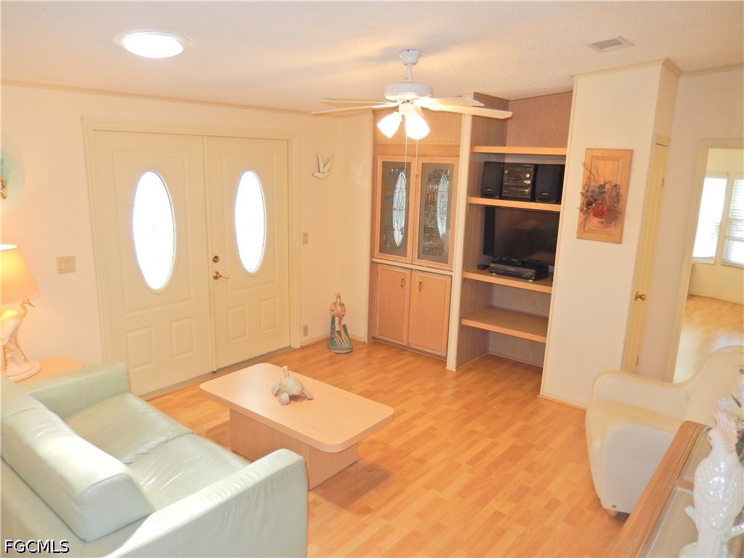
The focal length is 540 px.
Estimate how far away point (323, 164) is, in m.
5.312
